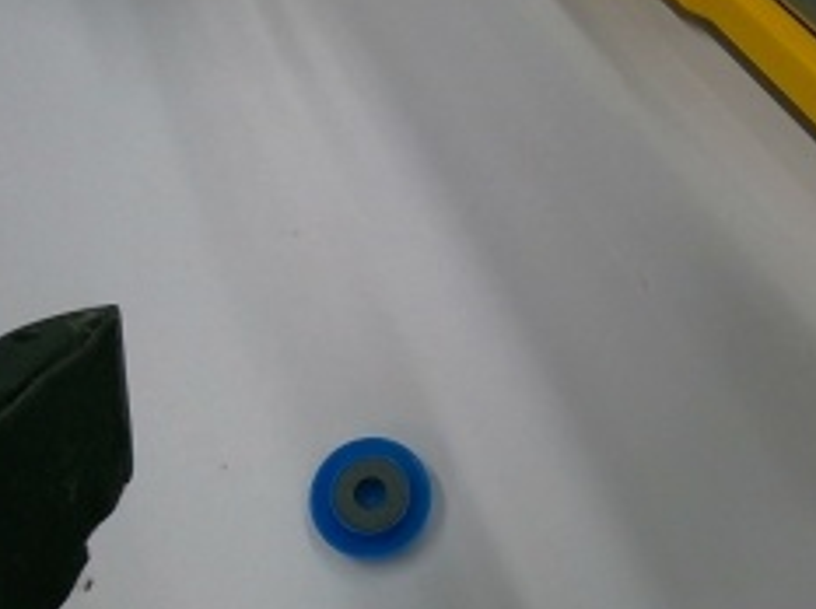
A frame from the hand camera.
Can you work out the 3D position of the blue disc relative to the camera? Please use x right, y down, z forward and give the numbers in centimeters.
(-1.3, 5.4, 18.9)
